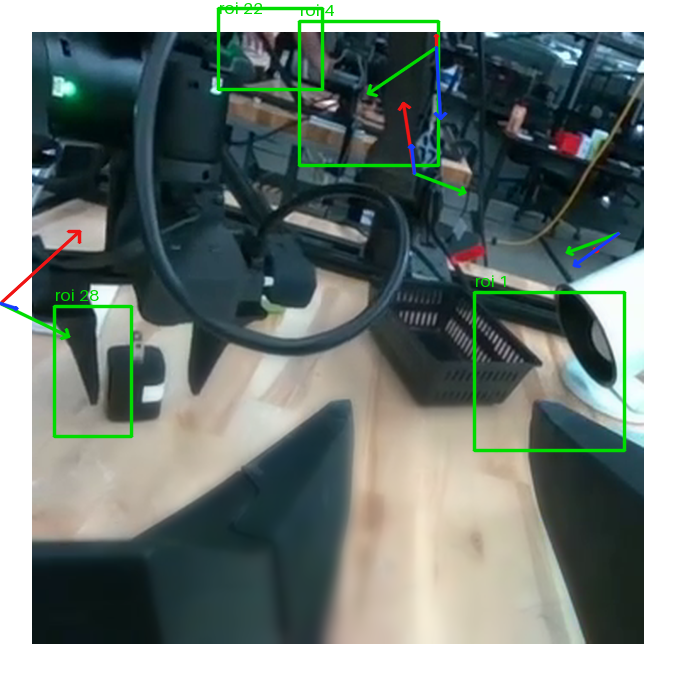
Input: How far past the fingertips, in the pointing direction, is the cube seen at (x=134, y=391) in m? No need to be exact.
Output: about 0.20 metres
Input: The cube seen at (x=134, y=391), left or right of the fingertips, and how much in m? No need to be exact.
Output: left 0.17 metres
